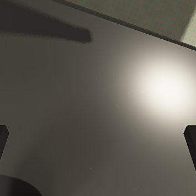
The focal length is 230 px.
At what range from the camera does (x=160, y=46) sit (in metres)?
0.174

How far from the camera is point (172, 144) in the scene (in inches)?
8.71

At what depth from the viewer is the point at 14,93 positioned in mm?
166

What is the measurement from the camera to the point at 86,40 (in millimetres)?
160

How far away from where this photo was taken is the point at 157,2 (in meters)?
0.887

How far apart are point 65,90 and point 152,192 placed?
0.156m

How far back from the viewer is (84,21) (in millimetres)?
155

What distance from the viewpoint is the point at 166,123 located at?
0.208 m

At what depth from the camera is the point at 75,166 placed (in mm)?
208

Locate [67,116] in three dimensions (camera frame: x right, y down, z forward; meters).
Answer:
(-0.024, 0.015, 0.183)

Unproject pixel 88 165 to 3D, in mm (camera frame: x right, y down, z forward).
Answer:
(-9, 62, 210)

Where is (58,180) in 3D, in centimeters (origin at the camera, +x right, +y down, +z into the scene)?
(-3.7, 7.7, 21.0)

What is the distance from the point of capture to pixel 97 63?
0.169 meters
